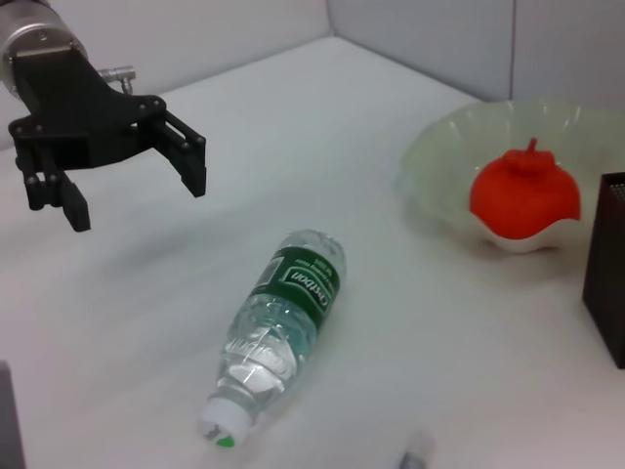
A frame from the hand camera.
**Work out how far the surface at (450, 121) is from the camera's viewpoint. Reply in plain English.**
From the viewpoint of this photo, the surface at (450, 121) is 58.6 cm away.

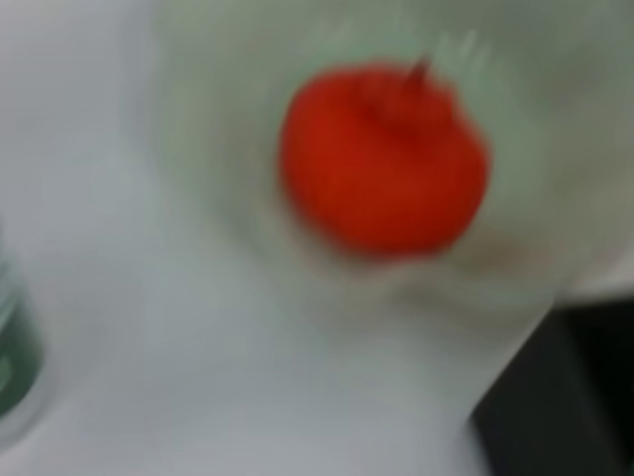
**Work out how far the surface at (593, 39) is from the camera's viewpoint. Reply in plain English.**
From the viewpoint of this photo, the surface at (593, 39) is 42.7 cm away.

